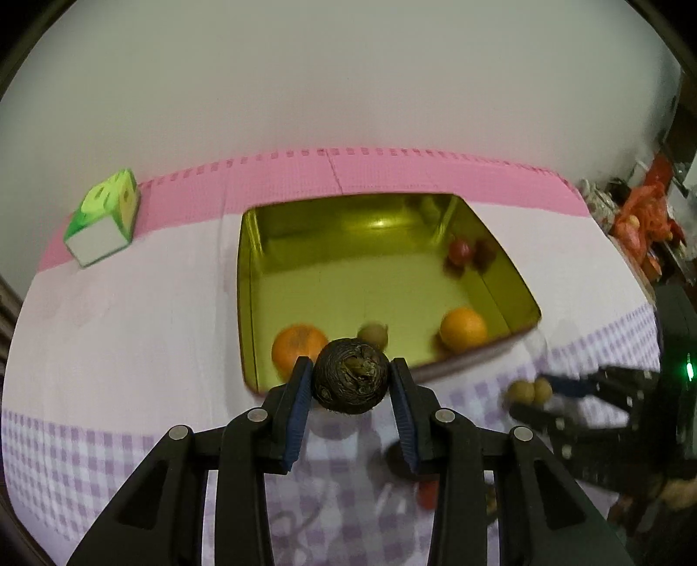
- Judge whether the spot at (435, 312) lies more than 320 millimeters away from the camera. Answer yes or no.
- No
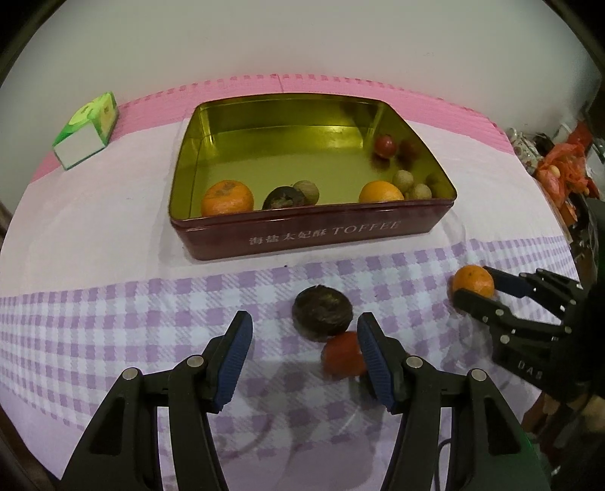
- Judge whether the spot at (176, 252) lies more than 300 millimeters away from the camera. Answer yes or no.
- No
